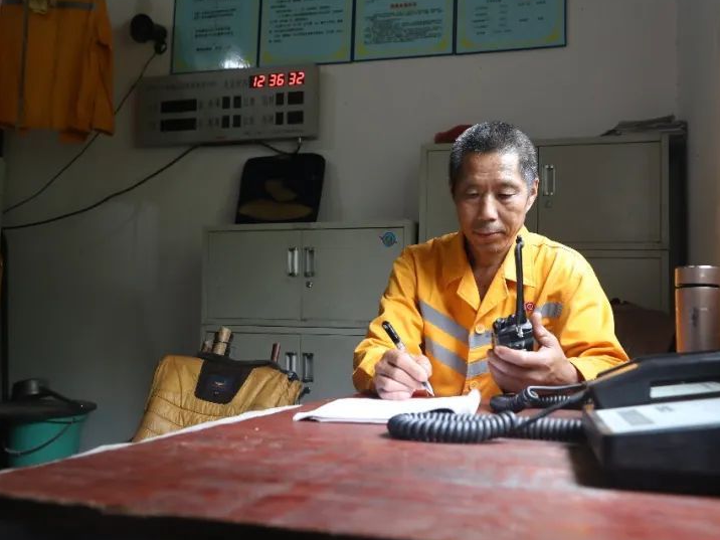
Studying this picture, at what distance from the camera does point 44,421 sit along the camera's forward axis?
3.29m

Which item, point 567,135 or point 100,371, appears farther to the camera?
point 100,371

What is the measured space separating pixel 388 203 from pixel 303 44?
97 cm

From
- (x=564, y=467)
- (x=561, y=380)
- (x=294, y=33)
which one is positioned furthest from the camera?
(x=294, y=33)

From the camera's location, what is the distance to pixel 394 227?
302 cm

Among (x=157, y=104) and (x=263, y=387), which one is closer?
(x=263, y=387)

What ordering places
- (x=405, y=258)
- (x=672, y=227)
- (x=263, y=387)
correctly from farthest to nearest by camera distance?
1. (x=672, y=227)
2. (x=263, y=387)
3. (x=405, y=258)

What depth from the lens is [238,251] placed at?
10.6 feet

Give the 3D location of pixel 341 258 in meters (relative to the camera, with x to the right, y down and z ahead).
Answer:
(-0.08, -0.05, 3.08)

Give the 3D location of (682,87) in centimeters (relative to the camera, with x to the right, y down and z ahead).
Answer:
(135, -76, 292)

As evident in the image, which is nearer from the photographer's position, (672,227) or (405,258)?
(405,258)

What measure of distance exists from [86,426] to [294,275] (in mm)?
1622

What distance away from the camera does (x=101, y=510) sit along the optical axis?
0.47 metres

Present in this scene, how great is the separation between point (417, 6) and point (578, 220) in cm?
146

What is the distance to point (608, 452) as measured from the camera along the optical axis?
550mm

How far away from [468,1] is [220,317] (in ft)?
6.24

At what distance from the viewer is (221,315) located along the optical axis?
10.6 feet

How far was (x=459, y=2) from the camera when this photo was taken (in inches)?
134

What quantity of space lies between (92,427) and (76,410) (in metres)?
0.56

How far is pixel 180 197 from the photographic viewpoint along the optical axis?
383 cm

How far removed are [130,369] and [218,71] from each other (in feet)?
5.42

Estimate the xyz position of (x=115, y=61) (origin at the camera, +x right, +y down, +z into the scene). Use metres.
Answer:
(-1.35, -1.15, 3.96)

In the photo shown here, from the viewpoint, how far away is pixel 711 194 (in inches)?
86.1
